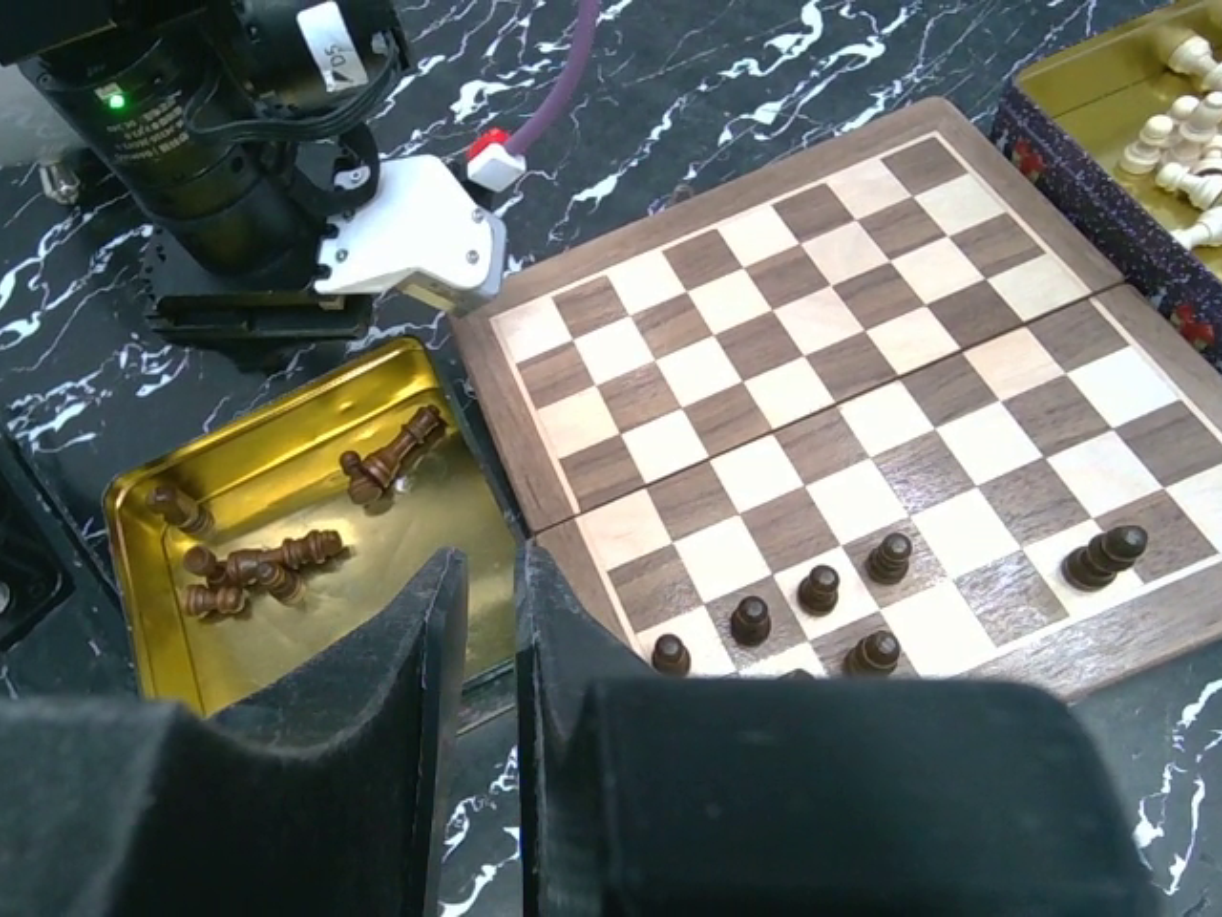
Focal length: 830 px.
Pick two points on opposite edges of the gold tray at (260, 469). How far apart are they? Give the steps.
Real span: about 17.3 cm
Opposite edges: (134, 649), (487, 484)
Span in pixels = sqrt((487 - 134)^2 + (649 - 484)^2) = 390 px
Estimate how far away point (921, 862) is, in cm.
3.0
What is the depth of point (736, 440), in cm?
36.7
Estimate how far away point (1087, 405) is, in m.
0.343
